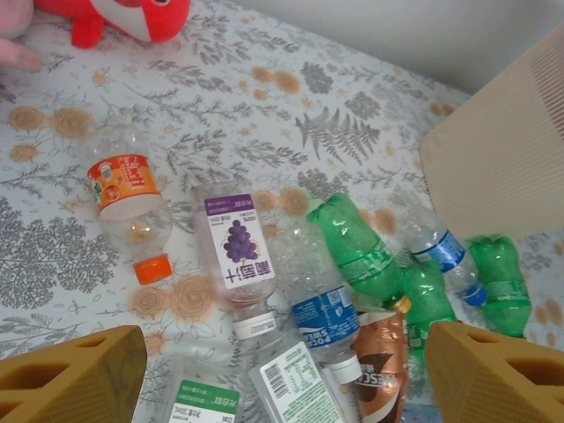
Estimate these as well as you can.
Q: Would you say the purple-labelled bottle at (240,241) or the brown bottle at (381,361) is farther from the gripper's fingertips?
A: brown bottle
Q: Should the gripper move to the right or to the left in order to pull away from the blue label at (326,318)?
A: left
Q: Looking from the orange-labelled bottle at (124,181) in the image, is the brown bottle at (381,361) up or down?
A: down
Q: Horizontally, is the gripper to the left or right of the orange-labelled bottle at (124,181) in the frame?
A: right
